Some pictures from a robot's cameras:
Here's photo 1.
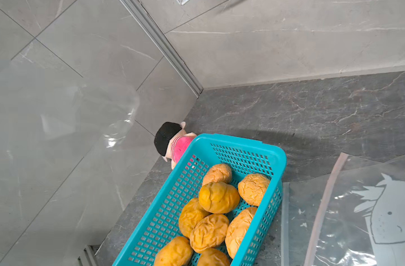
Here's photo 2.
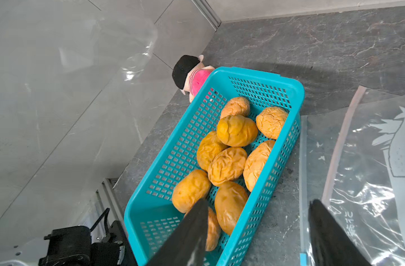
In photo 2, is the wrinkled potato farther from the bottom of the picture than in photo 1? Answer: Yes.
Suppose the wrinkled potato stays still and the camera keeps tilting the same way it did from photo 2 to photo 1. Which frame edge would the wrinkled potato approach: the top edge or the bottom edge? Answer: The bottom edge.
